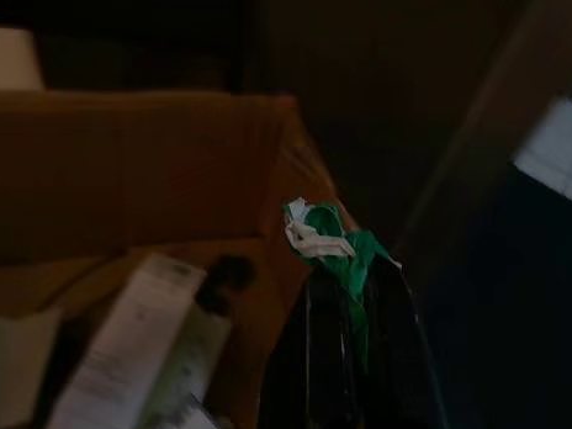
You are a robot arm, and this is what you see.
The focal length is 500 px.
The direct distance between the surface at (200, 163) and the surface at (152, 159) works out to 4 cm.
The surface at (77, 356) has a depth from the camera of 41 cm.
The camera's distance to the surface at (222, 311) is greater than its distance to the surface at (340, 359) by 37 cm.
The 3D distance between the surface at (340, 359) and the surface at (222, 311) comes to 38 cm.
